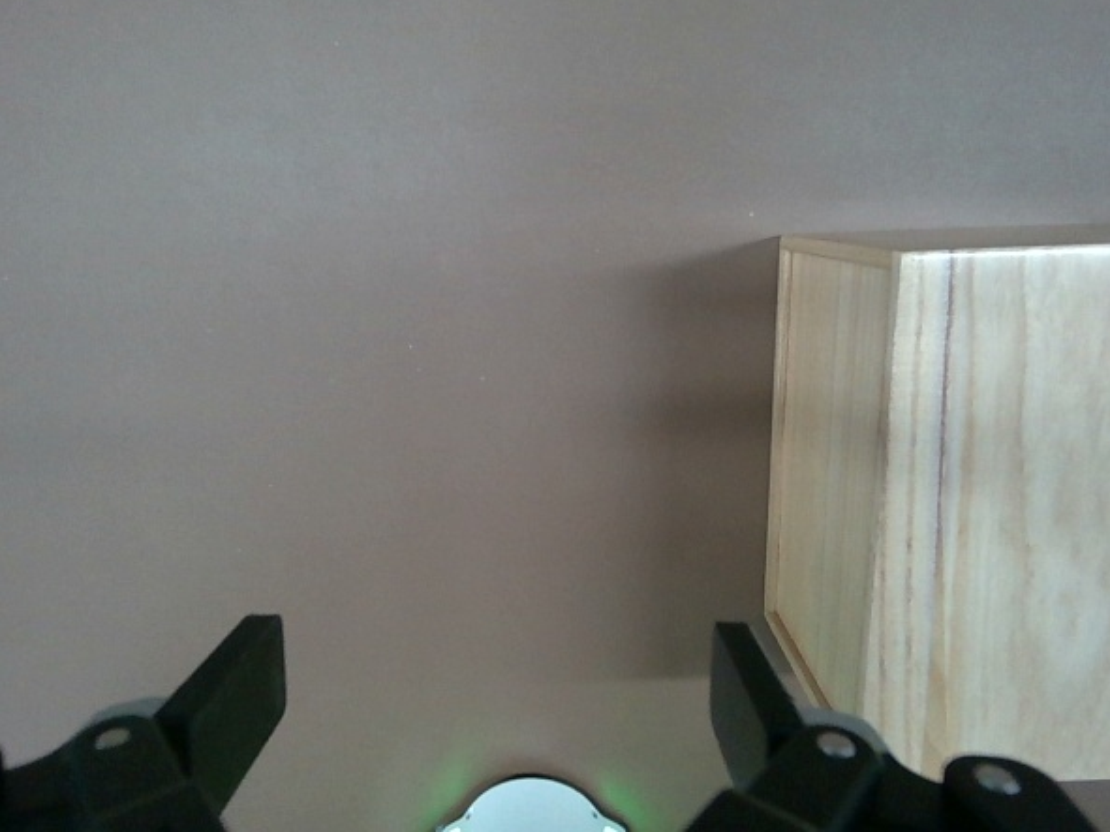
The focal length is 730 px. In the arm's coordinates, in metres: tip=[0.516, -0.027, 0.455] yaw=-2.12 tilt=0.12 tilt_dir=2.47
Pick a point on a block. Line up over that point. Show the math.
Block: pixel (955, 577)
Spot straight below the gripper: (540, 353)
Error right in the picture ~ 0.250 m
Error up in the picture ~ -0.106 m
Picture right, in the arm's axes = (cos(yaw), sin(yaw)) = (cos(-2.12), sin(-2.12)) = (-0.522, -0.853)
Picture up, in the arm's axes = (-sin(yaw), cos(yaw)) = (0.853, -0.522)
Move = error right * picture right + error up * picture up = 0.250 * (-0.522, -0.853) + (-0.106) * (0.853, -0.522) = (-0.221, -0.158) m
Target = tip + move = (0.516, -0.027) + (-0.221, -0.158) = (0.295, -0.185) m
Distance to move = sqrt((-0.221)**2 + (-0.158)**2) = 0.272 m
Lined up to begin with (within 0.02 m)? 0.272 >= 0.02, so no
